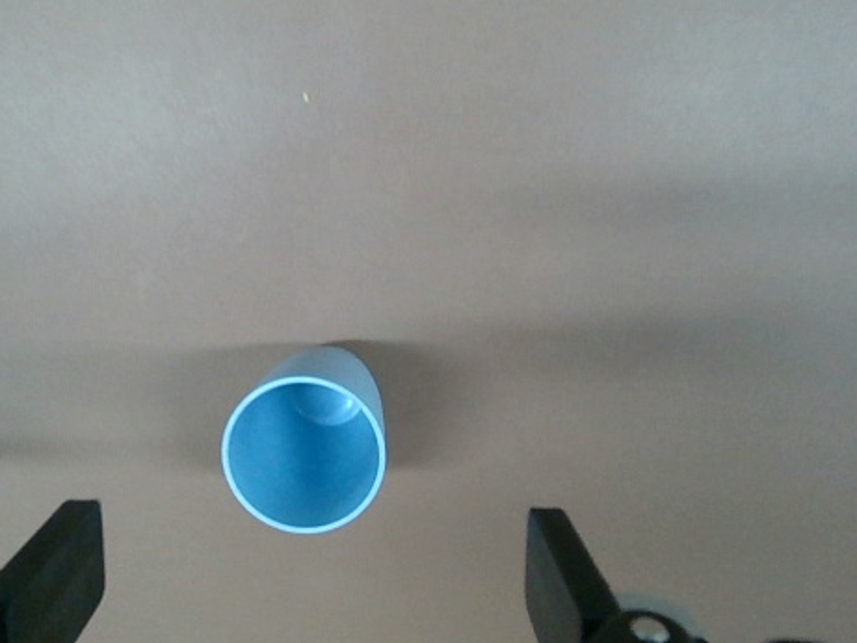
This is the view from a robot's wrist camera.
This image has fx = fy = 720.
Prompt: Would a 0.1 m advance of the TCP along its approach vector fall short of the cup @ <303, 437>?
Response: yes

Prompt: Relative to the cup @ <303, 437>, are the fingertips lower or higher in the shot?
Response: lower

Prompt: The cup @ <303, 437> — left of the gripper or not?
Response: yes

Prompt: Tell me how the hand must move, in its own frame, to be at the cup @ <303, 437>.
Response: left by 0.025 m / down by 0.061 m / forward by 0.268 m

